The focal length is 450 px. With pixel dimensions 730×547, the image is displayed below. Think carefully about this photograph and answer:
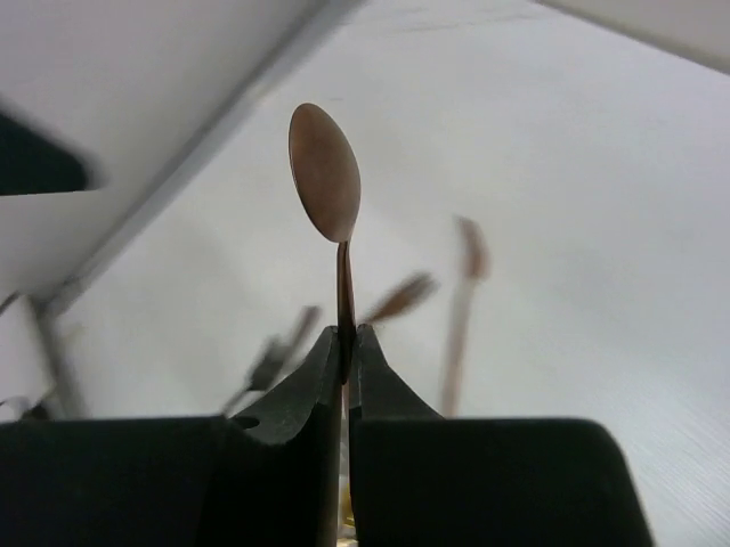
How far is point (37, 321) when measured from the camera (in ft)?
2.13

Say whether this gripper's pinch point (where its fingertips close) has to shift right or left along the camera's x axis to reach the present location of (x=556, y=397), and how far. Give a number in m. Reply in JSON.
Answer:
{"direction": "right", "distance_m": 0.148}

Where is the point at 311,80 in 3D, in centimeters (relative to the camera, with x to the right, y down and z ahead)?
(-7.0, -24.8, 56.7)

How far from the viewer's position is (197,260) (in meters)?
0.54

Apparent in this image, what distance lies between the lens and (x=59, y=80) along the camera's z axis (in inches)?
22.36

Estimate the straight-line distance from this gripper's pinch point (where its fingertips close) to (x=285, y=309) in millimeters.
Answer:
324

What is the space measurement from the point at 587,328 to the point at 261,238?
0.34 meters

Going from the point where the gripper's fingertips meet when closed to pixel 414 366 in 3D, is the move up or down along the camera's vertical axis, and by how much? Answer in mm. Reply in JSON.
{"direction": "down", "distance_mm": 58}

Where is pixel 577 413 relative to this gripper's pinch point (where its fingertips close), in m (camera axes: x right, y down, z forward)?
(0.160, 0.081, 0.180)

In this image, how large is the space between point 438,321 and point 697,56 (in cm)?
32.2

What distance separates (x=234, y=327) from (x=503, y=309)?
278 millimetres

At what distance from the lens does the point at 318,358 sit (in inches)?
4.31

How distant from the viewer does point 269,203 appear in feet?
1.72

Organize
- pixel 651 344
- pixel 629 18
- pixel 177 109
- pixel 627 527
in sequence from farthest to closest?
pixel 177 109 → pixel 629 18 → pixel 651 344 → pixel 627 527

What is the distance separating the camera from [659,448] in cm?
30.3

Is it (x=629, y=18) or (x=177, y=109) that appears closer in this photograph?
(x=629, y=18)

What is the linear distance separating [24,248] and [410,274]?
0.60 meters

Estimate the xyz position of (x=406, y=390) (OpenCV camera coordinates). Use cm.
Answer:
(0.8, 2.3, 9.1)

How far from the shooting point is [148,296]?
550 mm

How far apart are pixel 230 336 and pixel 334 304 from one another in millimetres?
125

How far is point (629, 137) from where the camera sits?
384 mm

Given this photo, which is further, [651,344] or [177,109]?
[177,109]

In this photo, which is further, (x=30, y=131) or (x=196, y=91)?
(x=196, y=91)

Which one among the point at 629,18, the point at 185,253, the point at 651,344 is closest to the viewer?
the point at 651,344

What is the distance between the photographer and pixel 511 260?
0.39m

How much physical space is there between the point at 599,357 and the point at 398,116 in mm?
315

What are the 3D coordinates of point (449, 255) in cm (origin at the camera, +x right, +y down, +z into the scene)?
(7.5, -1.9, 41.2)
